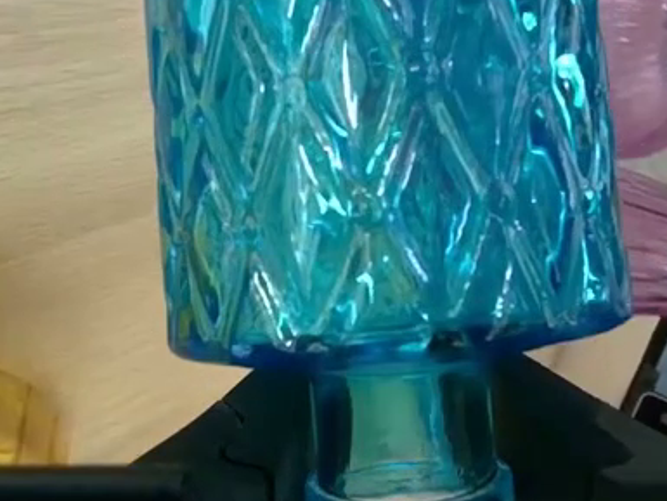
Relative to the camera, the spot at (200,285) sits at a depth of 76 mm.
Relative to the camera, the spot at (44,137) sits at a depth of 169 mm.
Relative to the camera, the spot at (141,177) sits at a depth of 184 mm.
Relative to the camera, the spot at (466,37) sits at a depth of 69 mm.
